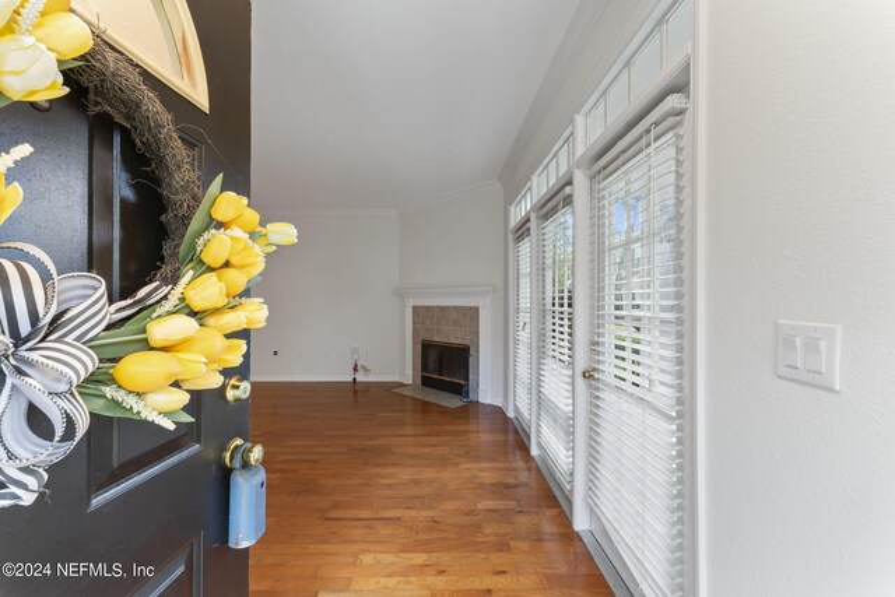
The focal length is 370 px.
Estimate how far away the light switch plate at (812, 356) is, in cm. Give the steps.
Endpoints: (808, 322), (808, 386)
True span ≈ 12.8 cm
Span in the image = 386 - 322 = 64 px
Depth = focal length · true span / span in the image = 370 · 12.8 / 64 = 74.0 cm
